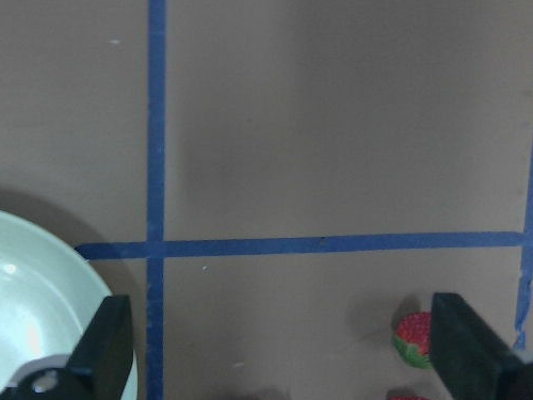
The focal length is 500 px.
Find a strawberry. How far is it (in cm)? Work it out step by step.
Pixel: (414, 337)
Edges: (411, 313), (412, 366)
Apparent size = √((412 − 411)² + (366 − 313)²) = 53 px
Real size ≈ 3.1 cm
Depth = focal length × real size ÷ apparent size = 500 × 3.1 ÷ 53 = 29.2 cm
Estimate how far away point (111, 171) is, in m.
0.280
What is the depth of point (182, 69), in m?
0.278
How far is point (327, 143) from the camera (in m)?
0.295
